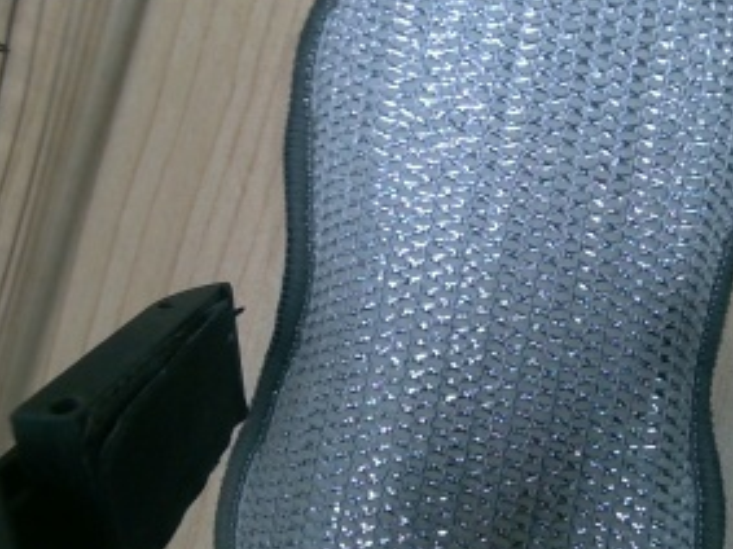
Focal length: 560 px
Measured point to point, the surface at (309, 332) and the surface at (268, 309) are 0.8 inches apart.
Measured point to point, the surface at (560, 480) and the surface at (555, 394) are 0.7 inches apart.
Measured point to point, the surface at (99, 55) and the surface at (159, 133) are 0.9 inches apart.
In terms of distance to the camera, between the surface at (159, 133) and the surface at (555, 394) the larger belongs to the surface at (159, 133).
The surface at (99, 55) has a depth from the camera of 5.5 inches.
